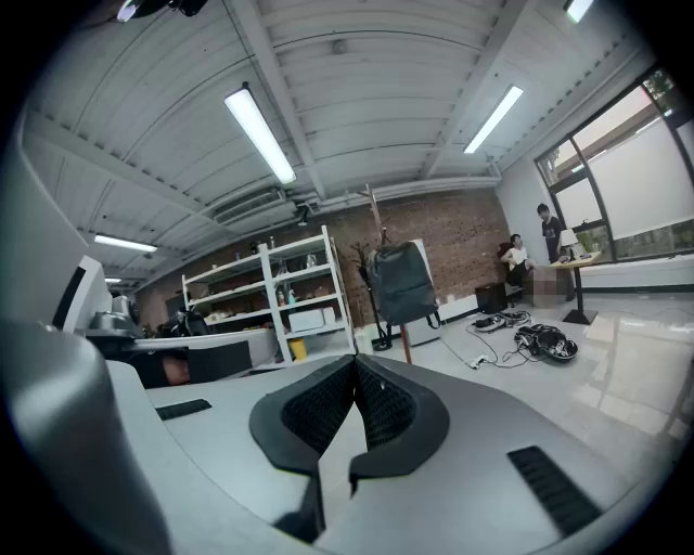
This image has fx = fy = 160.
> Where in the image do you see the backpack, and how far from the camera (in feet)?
<403, 285>, 2.5 ft
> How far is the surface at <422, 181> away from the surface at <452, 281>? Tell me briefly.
The surface at <452, 281> lies at a distance from the surface at <422, 181> of about 5.9 ft.
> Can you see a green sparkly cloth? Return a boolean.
False
